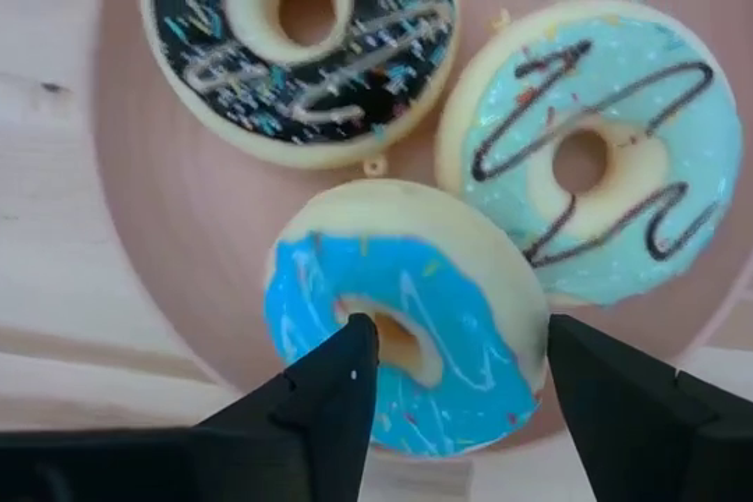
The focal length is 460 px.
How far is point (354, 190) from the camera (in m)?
0.112
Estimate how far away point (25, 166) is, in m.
0.157
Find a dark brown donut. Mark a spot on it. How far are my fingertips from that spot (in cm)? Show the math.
Where the fingertips would meet: at (464, 334), depth ≈ 10.9 cm
Dark brown donut: at (300, 70), depth ≈ 11.5 cm
Ahead = object depth - fingertip depth = 11.5 - 10.9 = 0.6 cm
Right of the fingertips ≈ -4.1 cm
Down from the fingertips ≈ -6.5 cm
Total distance = √(ahead² + right² + down²) = √(0.6² + (-4.1)² + (-6.5)²) = 7.7 cm
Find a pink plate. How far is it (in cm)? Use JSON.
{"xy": [181, 239], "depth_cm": 14.2}
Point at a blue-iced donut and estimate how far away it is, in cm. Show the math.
Pixel: (420, 328)
Edges: (300, 212), (527, 417)
Apparent size = √((527 - 300)² + (417 - 212)²) = 306 px
Actual size ≈ 7.6 cm
Distance from the camera = focal length × actual size / apparent size = 460 × 7.6 / 306 = 11.4 cm
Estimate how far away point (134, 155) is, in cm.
13.3
